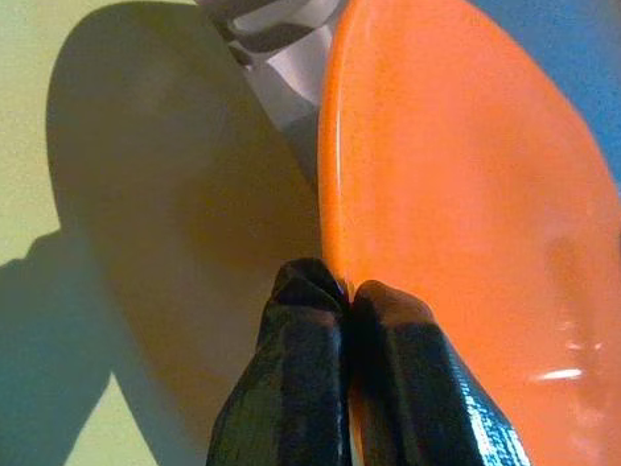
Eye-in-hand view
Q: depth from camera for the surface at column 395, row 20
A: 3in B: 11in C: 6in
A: C
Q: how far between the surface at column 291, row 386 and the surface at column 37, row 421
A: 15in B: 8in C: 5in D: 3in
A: D
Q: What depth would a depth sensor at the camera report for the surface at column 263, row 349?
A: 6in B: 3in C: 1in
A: B
